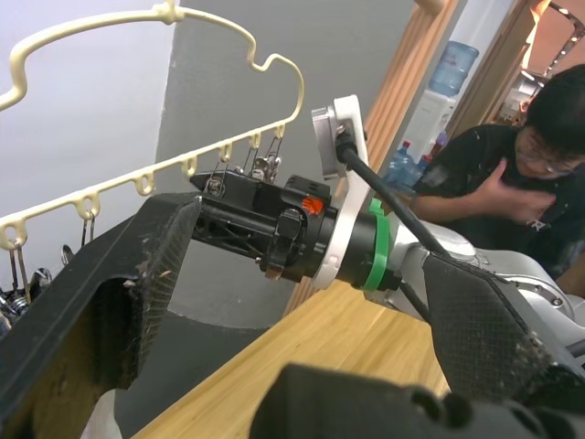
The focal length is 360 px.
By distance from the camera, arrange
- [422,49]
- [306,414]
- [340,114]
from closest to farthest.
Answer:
[306,414] → [340,114] → [422,49]

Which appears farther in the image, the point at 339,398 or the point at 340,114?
the point at 340,114

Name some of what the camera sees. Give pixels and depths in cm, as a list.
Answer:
- person [540, 155]: 82.9 cm

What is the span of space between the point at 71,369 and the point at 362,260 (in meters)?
0.17

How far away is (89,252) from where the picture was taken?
66 mm

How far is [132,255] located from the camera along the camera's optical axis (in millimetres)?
66

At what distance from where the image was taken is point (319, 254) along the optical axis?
20.7 cm

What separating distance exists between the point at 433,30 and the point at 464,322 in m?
0.79

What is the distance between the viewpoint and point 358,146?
0.19 metres

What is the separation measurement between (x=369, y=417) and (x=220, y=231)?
162 mm

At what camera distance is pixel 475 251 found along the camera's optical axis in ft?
0.79

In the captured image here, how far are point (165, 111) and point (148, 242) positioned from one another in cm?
109.1

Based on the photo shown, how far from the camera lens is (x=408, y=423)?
49 mm

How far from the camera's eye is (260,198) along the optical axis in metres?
0.21

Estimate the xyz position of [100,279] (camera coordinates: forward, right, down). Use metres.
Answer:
(0.061, -0.033, 0.010)

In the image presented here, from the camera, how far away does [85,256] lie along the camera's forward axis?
0.07m

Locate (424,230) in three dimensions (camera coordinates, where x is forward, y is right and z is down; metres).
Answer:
(0.184, 0.067, 0.006)

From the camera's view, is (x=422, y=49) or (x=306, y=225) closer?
(x=306, y=225)
